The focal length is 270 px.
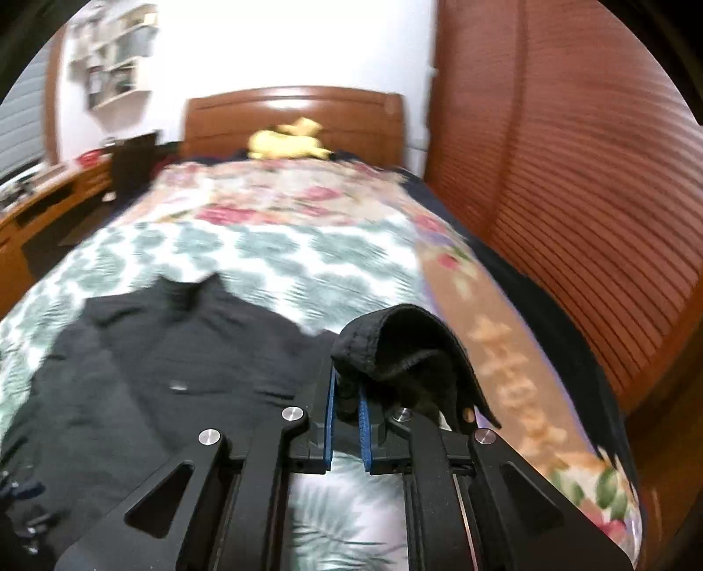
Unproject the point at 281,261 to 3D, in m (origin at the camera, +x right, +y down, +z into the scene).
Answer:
(-0.138, -0.069, 0.586)

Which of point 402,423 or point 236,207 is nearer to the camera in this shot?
point 402,423

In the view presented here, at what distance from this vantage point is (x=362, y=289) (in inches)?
20.07

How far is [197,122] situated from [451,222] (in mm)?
1660

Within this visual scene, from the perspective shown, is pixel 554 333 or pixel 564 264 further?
pixel 564 264

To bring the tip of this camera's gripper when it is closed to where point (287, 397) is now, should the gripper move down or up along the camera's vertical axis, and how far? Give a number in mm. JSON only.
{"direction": "down", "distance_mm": 86}

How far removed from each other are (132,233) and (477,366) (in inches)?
38.78

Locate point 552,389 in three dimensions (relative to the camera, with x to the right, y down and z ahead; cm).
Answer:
(29.8, 13.9, 28.5)

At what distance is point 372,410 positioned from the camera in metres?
0.081

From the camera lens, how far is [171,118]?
133.2cm

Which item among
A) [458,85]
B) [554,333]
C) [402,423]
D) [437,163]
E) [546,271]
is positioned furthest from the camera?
[437,163]

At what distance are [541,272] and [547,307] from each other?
178 millimetres

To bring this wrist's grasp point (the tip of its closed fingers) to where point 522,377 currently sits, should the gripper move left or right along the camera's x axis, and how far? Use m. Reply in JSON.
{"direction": "right", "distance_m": 0.255}

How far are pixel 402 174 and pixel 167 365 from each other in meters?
1.345

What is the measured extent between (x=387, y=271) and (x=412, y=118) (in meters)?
1.484

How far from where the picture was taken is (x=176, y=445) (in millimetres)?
240

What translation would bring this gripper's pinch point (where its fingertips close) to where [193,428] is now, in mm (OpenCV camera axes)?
(-185, 129, 134)

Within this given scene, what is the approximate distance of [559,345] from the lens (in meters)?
0.338

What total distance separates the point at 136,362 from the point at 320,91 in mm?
1675

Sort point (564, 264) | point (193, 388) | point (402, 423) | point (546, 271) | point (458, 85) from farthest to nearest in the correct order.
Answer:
point (458, 85) → point (546, 271) → point (564, 264) → point (193, 388) → point (402, 423)

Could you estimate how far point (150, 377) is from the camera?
1.014 feet

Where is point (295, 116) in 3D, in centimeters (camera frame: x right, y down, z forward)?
(-29.4, -105.9, 136.2)

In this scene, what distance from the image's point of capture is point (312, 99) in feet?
4.374

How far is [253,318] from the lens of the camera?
0.400m

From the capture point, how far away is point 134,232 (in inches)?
26.63

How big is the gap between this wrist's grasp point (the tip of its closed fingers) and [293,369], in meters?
0.214
